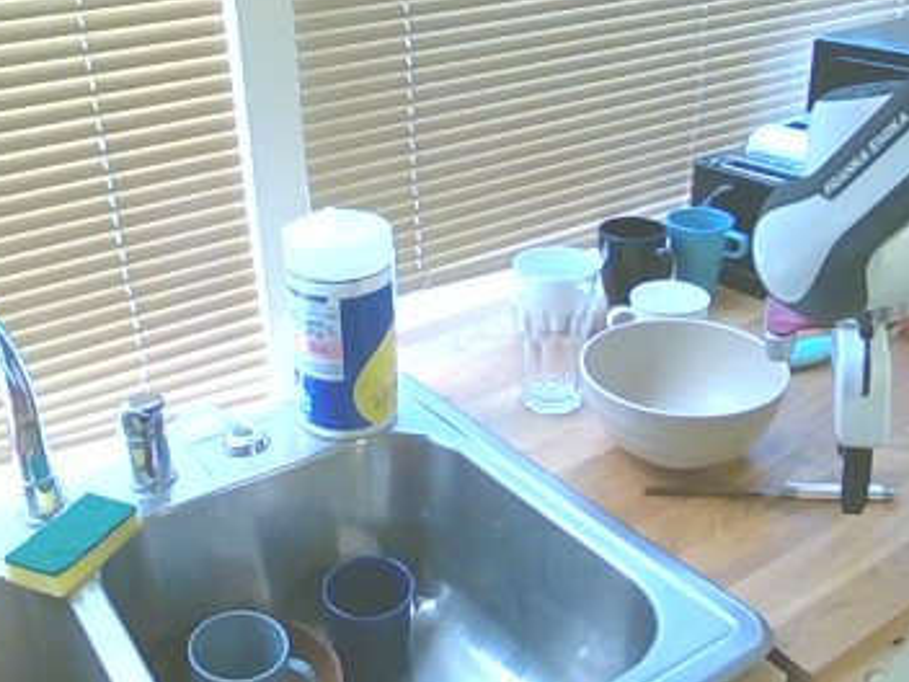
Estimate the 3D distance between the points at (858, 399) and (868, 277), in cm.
14.5
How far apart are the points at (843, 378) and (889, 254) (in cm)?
14.1
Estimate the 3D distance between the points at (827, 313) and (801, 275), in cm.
3.1
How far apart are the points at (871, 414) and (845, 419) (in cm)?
1.8
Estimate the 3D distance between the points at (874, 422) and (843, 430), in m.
0.022
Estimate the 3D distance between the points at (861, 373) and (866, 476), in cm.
13.1
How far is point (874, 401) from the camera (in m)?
0.747
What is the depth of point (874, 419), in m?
0.751
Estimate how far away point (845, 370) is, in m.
0.751
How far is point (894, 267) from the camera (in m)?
0.647
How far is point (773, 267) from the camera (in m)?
0.677
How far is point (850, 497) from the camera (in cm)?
83.8
